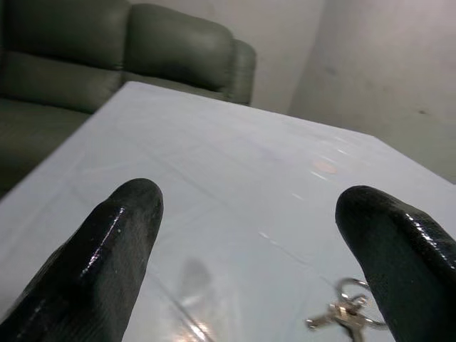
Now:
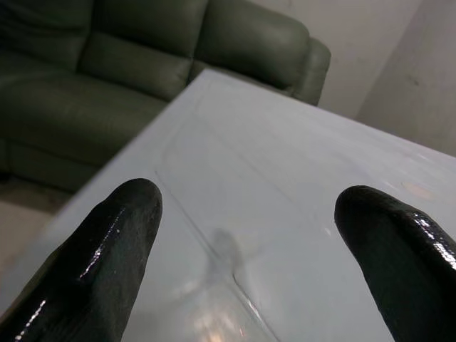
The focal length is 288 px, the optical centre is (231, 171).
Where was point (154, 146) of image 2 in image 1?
[68, 162]
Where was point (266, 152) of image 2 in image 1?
[184, 153]
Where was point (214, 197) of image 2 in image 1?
hidden
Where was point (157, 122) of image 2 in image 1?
[72, 139]
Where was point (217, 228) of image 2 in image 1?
hidden
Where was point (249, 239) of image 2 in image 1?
hidden
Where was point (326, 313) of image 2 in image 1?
[222, 278]
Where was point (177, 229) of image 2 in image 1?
hidden
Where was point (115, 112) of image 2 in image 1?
[44, 134]
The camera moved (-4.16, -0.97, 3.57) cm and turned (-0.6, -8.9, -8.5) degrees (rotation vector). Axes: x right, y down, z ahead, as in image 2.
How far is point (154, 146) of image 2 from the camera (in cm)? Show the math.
Match in image 1: (68, 162)
Lens distortion: small
With the camera's turn undone = (68, 162) rotated by (0.6, 8.9, 8.5) degrees = (125, 141)
Disparity in x = 125 - 154 = -29 px
Pixels from centre = 125 - 231 = -106 px
Depth = (focal length * move right - pixels from centre * move ahead) / disparity = (288 * (-4.16) - (-106) * 3.57) / (-29) = (-1198.08 - (-378.42)) / (-29) = -819.66 / (-29) = 28.3 cm
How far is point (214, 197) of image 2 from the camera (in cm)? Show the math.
Match in image 1: hidden, so can't triangulate
Depth ~ 23.4 cm
